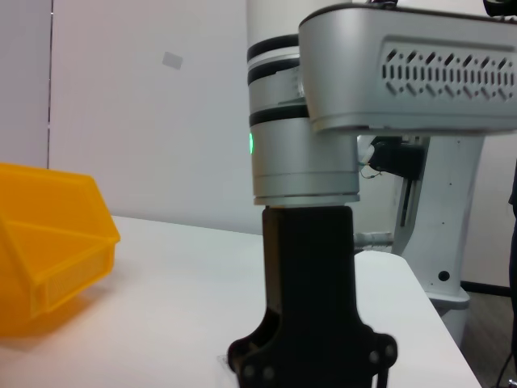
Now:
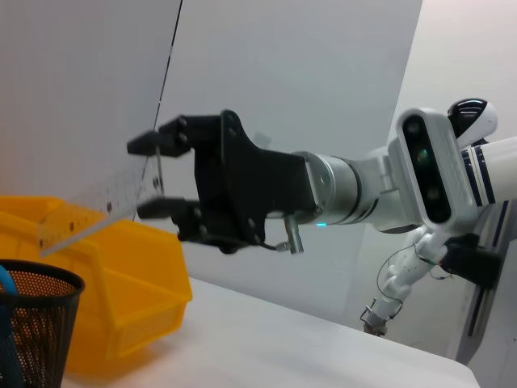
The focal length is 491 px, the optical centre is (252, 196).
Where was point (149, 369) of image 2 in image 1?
[85, 318]
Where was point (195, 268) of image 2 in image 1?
[124, 207]
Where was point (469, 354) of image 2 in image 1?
[403, 243]
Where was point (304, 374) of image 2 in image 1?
[248, 292]
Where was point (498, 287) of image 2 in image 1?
[423, 177]
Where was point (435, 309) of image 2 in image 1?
[369, 207]
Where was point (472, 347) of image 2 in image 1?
[405, 236]
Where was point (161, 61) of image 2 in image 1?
out of view
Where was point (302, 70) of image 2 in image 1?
out of view
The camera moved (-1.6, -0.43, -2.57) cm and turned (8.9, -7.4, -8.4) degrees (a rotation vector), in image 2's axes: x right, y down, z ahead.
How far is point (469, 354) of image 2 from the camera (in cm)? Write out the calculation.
Same point in image 1: (403, 243)
Lens distortion: small
Without the rotation = (403, 243) rotated by (-8.9, 7.4, 8.4) degrees = (467, 355)
Shift in x = 467 - 469 = -2 px, too small to triangulate
Depth ~ 201.7 cm
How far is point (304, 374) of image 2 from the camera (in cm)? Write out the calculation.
Same point in image 1: (248, 292)
Lens distortion: small
Without the rotation = (248, 292) rotated by (-8.9, 7.4, 8.4) degrees = (292, 378)
Shift in x = 292 - 304 = -12 px
Pixels from centre = 292 - 252 = 40 px
Depth = (focal length * move right - pixels from centre * move ahead) / shift = (491 * (-1.6) - 40 * (-2.57)) / (-12) = (-785.6 - (-102.8)) / (-12) = -682.8 / (-12) = 56.9 cm
